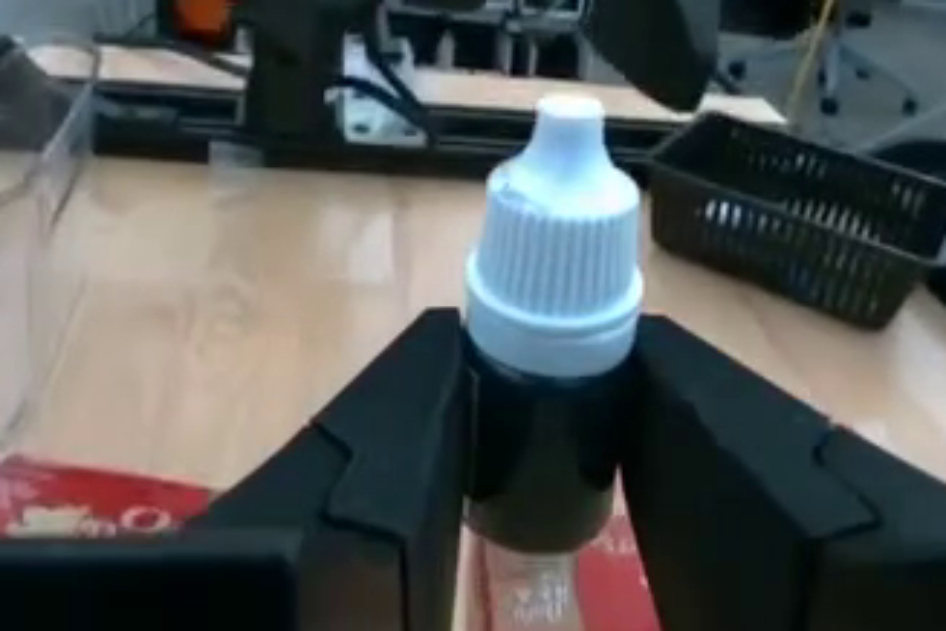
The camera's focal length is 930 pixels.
Does the black basket at (802, 224) surpass 2.5 inches in width?
1: Yes
2: No
=> 1
How far is the black basket at (802, 224) from where the picture was taken?
1: 28.0 inches
2: 42.4 inches
3: 18.5 inches
=> 3
